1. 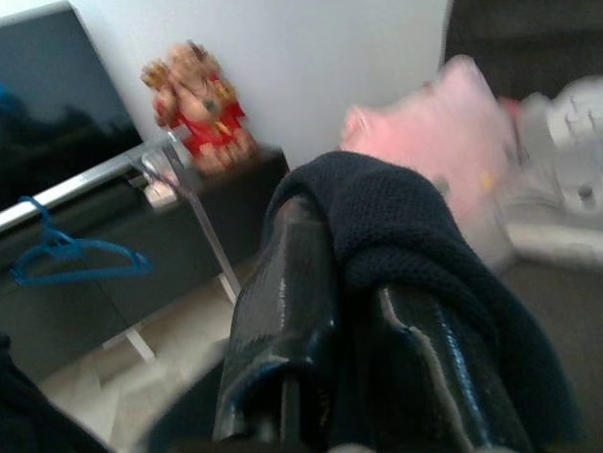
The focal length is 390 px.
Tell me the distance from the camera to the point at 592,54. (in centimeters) 82.5
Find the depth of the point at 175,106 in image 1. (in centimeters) 137.3
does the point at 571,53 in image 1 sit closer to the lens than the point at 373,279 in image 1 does Nope
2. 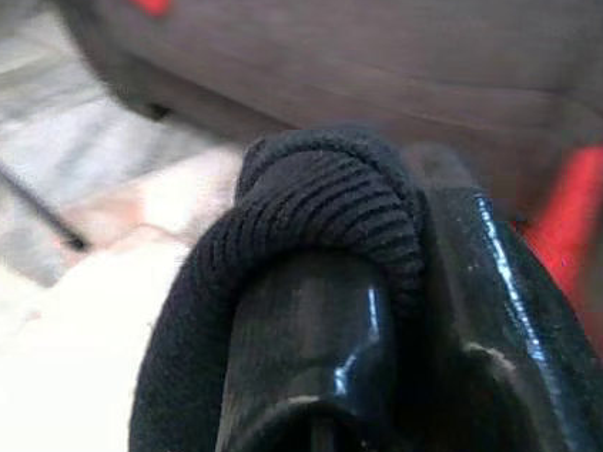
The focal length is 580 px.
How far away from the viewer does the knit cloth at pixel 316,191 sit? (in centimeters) 6.2
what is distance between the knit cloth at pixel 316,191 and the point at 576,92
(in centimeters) 58.1
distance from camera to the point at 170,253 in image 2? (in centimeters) 96.2
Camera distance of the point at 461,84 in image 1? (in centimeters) 82.8
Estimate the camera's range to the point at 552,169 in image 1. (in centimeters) 64.1
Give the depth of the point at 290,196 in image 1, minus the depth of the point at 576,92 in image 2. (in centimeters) -45.4
